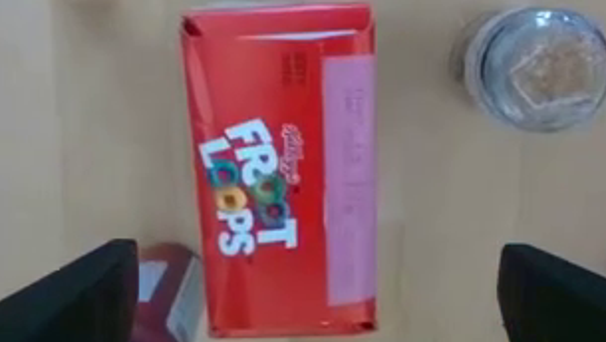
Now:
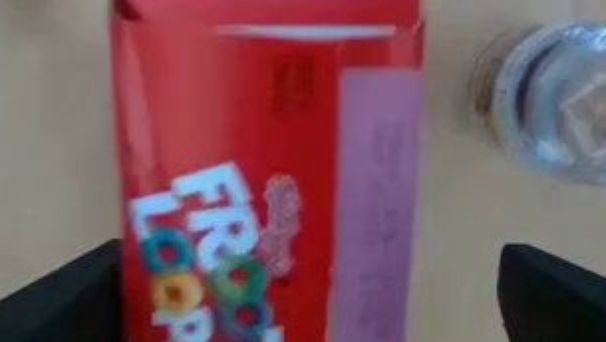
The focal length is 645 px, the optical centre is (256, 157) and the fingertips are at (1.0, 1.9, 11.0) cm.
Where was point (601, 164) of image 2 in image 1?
[544, 114]
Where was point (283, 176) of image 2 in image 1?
[290, 125]
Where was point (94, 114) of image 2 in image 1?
[154, 98]
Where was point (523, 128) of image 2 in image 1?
[486, 90]
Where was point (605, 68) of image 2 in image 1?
[540, 42]
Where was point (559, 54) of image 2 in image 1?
[507, 33]
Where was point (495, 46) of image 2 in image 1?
[469, 28]
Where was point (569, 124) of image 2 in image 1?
[515, 85]
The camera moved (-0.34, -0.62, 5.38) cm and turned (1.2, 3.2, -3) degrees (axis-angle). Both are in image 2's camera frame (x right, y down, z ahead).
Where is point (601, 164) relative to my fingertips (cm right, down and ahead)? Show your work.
Same point in image 1: (544, 114)
Lens distortion: small
Corrected for the turn = (544, 114) rotated by (-1.2, -3.2, 3) degrees = (503, 142)
Shift in x = 503 − 601 = -98 px
Pixels from centre = 503 − 256 = 247 px
Depth = (focal length × move right − pixels from centre × move ahead) / shift = (645 × (-0.34) − 247 × 5.38) / (-98) = (-219.3 − 1328.86) / (-98) = -1548.16 / (-98) = 15.8 cm
Right of the camera = (x − centre x) × depth / focal length = (601 − 256) × 15.8 / 645 = 8.5 cm
Down from the camera = (y − centre y) × depth / focal length = (164 − 157) × 15.8 / 645 = 0.2 cm
From the fingertips = (right, down, depth) − fingertips = (8.5, 0.2, 15.8) − (1.0, 1.9, 11.0) = (7.5, -1.7, 4.8) cm
Between the fingers? no
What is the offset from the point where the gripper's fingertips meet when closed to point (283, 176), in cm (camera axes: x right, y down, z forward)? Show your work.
Same point in image 1: (290, 125)
Lens distortion: small
Corrected for the turn = (290, 125) rotated by (-1.2, -3.2, 3) degrees = (255, 139)
Shift in y = 139 − 176 = -37 px
Pixels from centre = 139 − 157 = -18 px
Depth = (focal length × move down − pixels from centre × move ahead) / shift = (645 × (-0.62) − (-18) × 5.38) / (-37) = (-399.9 − (-96.84)) / (-37) = -303.06 / (-37) = 8.2 cm
Right of the camera = (x − centre x) × depth / focal length = (283 − 256) × 8.2 / 645 = 0.3 cm
Down from the camera = (y − centre y) × depth / focal length = (176 − 157) × 8.2 / 645 = 0.2 cm
From the fingertips = (right, down, depth) − fingertips = (0.3, 0.2, 8.2) − (1.0, 1.9, 11.0) = (-0.7, -1.7, -2.8) cm
Between the fingers? no
